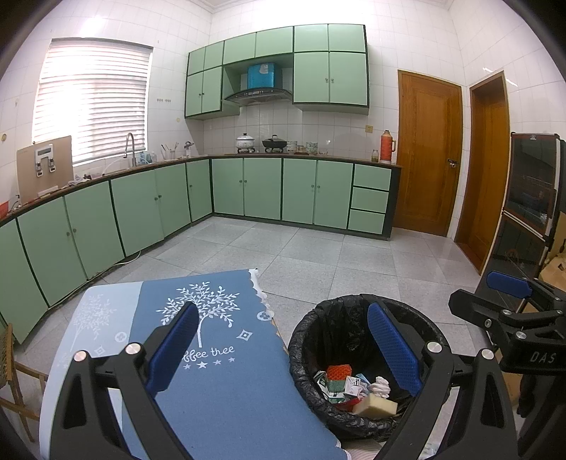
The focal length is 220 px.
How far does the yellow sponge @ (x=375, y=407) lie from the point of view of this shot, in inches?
About 13.3 inches

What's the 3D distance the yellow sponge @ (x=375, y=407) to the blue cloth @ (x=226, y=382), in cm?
About 32.6 centimetres

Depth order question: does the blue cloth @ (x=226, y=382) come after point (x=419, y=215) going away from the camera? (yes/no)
No

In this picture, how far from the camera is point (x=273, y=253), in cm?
About 180.2 centimetres

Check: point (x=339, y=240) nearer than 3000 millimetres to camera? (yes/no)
Yes

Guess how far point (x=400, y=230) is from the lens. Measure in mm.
About 2370 millimetres

